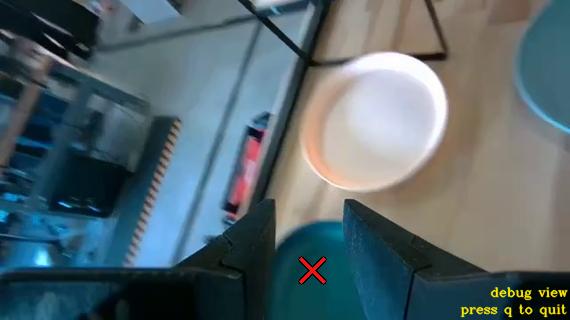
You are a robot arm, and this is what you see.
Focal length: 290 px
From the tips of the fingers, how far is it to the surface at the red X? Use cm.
29

